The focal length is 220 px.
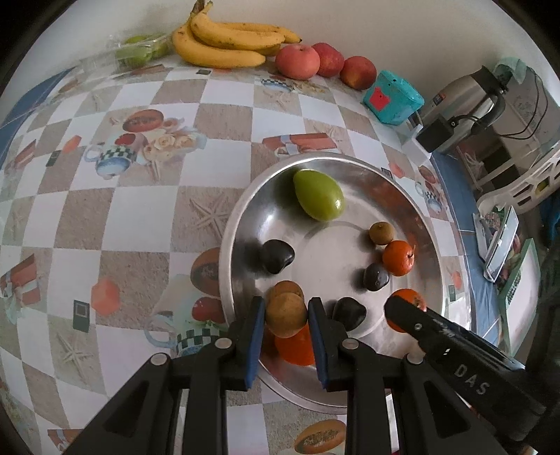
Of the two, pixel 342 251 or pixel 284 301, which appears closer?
pixel 284 301

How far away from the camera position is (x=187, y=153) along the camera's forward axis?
0.184m

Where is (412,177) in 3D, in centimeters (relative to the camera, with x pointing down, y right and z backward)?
(-11.1, 20.6, -28.8)

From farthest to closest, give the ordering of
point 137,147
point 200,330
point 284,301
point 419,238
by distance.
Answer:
1. point 419,238
2. point 137,147
3. point 200,330
4. point 284,301

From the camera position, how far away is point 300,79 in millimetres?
278

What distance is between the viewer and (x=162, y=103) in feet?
0.628

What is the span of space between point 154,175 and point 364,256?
0.222 metres

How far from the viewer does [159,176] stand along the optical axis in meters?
0.169

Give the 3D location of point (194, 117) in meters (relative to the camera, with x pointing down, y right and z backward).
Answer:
(-0.148, -0.102, -0.198)

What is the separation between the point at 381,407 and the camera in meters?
0.045

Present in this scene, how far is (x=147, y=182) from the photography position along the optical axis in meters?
0.163

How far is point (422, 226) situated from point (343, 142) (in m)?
0.148

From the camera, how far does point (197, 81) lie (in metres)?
0.216

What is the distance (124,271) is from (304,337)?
14.7 cm

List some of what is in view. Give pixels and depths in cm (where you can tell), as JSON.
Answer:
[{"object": "small brown fruit", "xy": [284, 313], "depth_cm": 11.3}, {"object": "kettle", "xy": [469, 95]}, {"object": "teal box", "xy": [392, 99], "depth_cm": 26.9}, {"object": "round steel tray", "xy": [428, 223]}]

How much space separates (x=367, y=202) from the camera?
22.7cm

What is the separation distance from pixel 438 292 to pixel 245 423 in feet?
0.766

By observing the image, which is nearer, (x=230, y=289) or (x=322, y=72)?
(x=230, y=289)
